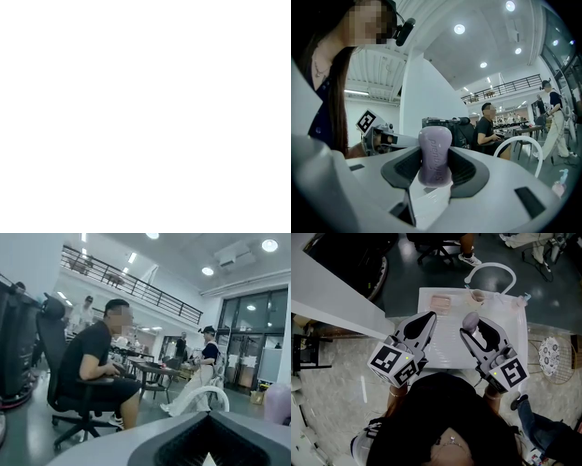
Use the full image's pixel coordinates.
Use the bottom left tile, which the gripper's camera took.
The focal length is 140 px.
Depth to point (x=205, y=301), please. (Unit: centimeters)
680.9
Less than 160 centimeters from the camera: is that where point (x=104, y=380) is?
yes
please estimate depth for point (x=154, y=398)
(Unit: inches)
103.4
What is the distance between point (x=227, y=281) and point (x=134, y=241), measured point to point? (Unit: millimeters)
4476
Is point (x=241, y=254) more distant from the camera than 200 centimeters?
yes
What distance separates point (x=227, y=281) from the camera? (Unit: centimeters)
531.6
